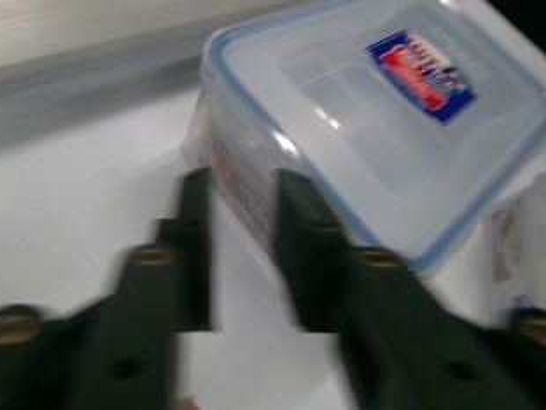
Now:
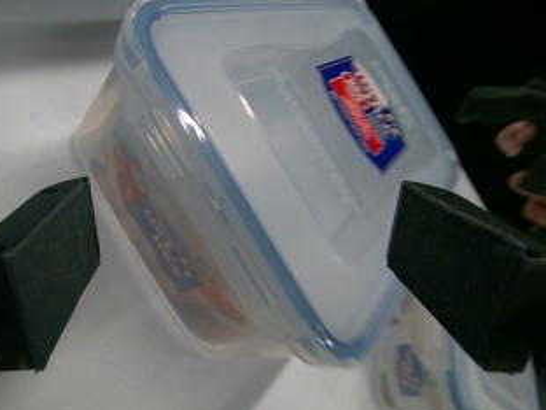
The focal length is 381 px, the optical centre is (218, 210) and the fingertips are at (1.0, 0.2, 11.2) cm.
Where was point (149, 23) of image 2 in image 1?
[220, 49]
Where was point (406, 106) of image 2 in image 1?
[479, 60]
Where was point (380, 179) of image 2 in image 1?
[443, 129]
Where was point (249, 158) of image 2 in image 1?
[306, 130]
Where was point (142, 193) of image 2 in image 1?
[235, 173]
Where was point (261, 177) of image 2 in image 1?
[318, 142]
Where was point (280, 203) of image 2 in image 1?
[337, 160]
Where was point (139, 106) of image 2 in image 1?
[220, 105]
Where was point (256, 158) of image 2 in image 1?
[310, 128]
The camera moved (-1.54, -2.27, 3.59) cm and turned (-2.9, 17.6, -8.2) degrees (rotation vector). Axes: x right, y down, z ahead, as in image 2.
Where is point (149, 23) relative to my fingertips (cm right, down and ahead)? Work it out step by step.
Same point in image 1: (220, 49)
Lens distortion: small
Without the rotation = (220, 49) rotated by (2.9, -17.6, 8.2) degrees = (125, 12)
Disparity in x = 125 − 149 = -24 px
Pixels from centre = 125 − 218 = -93 px
Depth = (focal length × move right − pixels from centre × move ahead) ÷ disparity = (381 × (-1.54) − (-93) × 3.59) ÷ (-24) = (-586.74 − (-333.87)) ÷ (-24) = -252.87 ÷ (-24) = 10.5 cm
Right of the camera = (x − centre x) × depth ÷ focal length = (149 − 218) × 10.5 ÷ 381 = -1.9 cm
Down from the camera = (y − centre y) × depth ÷ focal length = (23 − 210) × 10.5 ÷ 381 = -5.2 cm
From the fingertips = (right, down, depth) − fingertips = (-1.9, -5.2, 10.5) − (1.0, 0.2, 11.2) = (-2.9, -5.4, -0.7) cm
Would closing now pinch that exact spot? no
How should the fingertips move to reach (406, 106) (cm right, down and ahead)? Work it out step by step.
Same point in image 1: (479, 60)
Lens distortion: small
Without the rotation = (479, 60) rotated by (2.9, -17.6, 8.2) degrees = (353, 87)
Disparity in x = 353 − 406 = -53 px
Pixels from centre = 353 − 218 = 135 px
Depth = (focal length × move right − pixels from centre × move ahead) ÷ disparity = (381 × (-1.54) − 135 × 3.59) ÷ (-53) = (-586.74 − 484.65) ÷ (-53) = -1071.39 ÷ (-53) = 20.2 cm
Right of the camera = (x − centre x) × depth ÷ focal length = (406 − 218) × 20.2 ÷ 381 = 10.0 cm
Down from the camera = (y − centre y) × depth ÷ focal length = (106 − 210) × 20.2 ÷ 381 = -5.5 cm
From the fingertips = (right, down, depth) − fingertips = (10.0, -5.5, 20.2) − (1.0, 0.2, 11.2) = (9.0, -5.7, 9.0) cm
Would closing now pinch that exact spot? no
